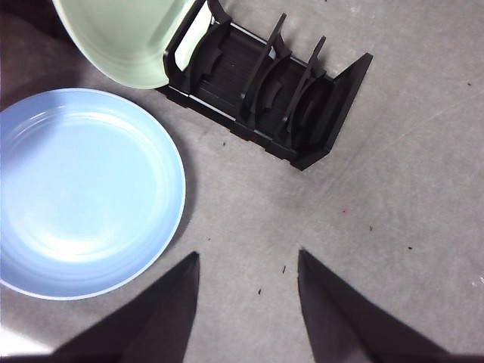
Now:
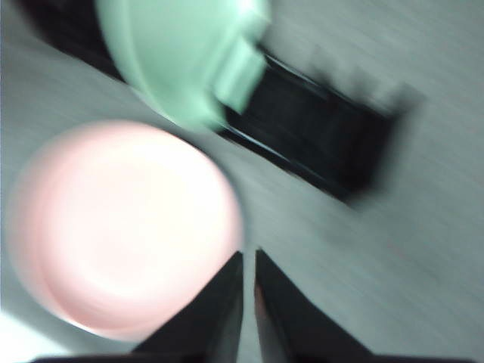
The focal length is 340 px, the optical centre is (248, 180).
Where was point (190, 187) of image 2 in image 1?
[141, 153]
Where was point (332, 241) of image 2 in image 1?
[286, 206]
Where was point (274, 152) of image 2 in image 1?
[230, 117]
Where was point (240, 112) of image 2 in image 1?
[196, 76]
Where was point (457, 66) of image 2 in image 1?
[411, 35]
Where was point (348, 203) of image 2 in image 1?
[303, 169]
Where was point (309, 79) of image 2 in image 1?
[266, 43]
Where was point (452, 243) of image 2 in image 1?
[399, 206]
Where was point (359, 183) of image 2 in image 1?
[313, 148]
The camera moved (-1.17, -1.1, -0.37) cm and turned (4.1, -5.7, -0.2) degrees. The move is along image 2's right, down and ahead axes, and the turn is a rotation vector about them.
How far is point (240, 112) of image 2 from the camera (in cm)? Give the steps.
Same point in image 1: (196, 76)
Lens distortion: small
Without the rotation = (196, 76) rotated by (-4.1, 5.7, 0.2) degrees = (231, 103)
Shift in x = 231 - 240 = -9 px, too small to triangulate
Depth ≈ 38.7 cm
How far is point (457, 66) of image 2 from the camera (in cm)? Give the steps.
Same point in image 1: (411, 35)
Lens distortion: small
Without the rotation = (411, 35) rotated by (-4.1, 5.7, 0.2) degrees = (450, 57)
Shift in y = 57 - 66 = -9 px, too small to triangulate
Depth ≈ 45.4 cm
